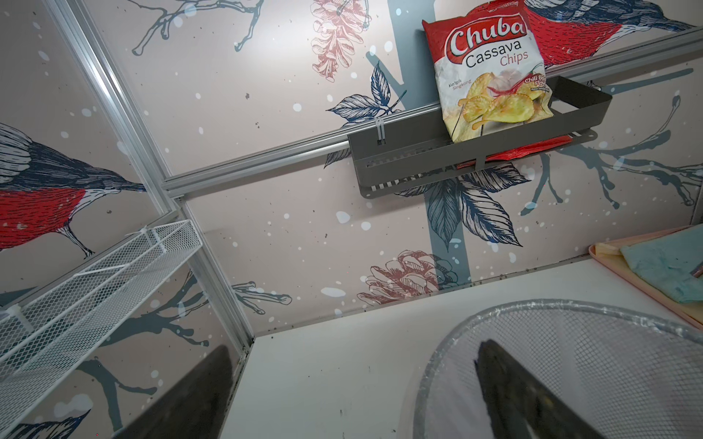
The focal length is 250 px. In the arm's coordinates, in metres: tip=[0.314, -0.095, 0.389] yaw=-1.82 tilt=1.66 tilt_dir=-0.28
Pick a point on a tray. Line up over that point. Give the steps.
Tray: pixel (416, 159)
Spot straight below the gripper: below the image
Gap right in the image: about 0.106 m
Gap up in the image: about 0.315 m
Image right, in the arm's axes = (cos(yaw), sin(yaw)) = (cos(-1.82), sin(-1.82)) = (-0.247, -0.969)
Image up, in the arm's axes = (-sin(yaw), cos(yaw)) = (0.969, -0.247)
Move = gap right * image right + gap up * image up = 0.106 * (-0.247, -0.969) + 0.315 * (0.969, -0.247) = (0.279, -0.181) m
New position = tip + move = (0.314, -0.095) + (0.279, -0.181) = (0.593, -0.276) m
Distance to move = sqrt(0.279^2 + (-0.181)^2) = 0.333 m
Lined up to begin with (within 0.02 m)? 0.333 >= 0.02, so no
